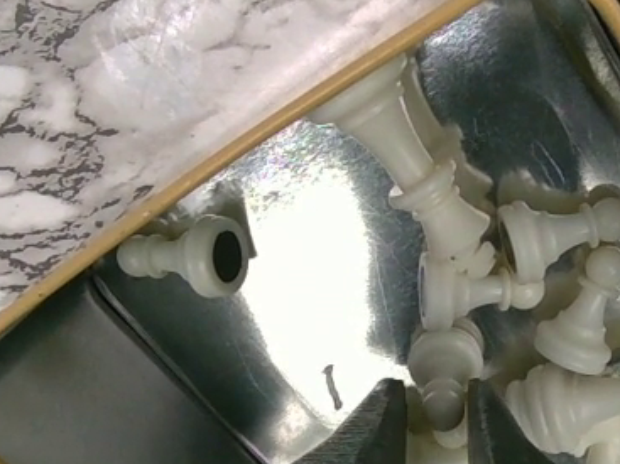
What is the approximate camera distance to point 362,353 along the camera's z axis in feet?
0.519

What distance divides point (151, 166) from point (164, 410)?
0.168 feet

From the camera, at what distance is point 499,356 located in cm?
14.7

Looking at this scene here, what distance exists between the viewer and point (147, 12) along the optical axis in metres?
0.143

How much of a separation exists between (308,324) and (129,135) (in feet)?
0.166

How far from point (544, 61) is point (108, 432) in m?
0.107

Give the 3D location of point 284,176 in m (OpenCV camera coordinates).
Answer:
(-0.004, -0.010, 0.147)

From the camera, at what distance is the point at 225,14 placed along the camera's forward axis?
140 mm

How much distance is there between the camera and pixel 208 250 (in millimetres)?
141

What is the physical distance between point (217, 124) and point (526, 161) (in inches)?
2.32

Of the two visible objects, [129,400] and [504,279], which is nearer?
[504,279]

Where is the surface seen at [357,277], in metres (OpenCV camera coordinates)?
(0.010, 0.009, 0.152)

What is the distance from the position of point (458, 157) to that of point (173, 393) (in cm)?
8.2

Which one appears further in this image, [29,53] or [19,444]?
[29,53]

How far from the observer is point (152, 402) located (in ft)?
0.527

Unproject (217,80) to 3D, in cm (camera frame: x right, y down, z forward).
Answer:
(-1.6, -2.8, 14.5)

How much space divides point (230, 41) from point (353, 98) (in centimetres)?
3.4

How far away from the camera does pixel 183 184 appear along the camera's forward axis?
0.098 metres

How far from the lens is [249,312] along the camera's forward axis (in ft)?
0.526

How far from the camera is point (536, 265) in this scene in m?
0.127
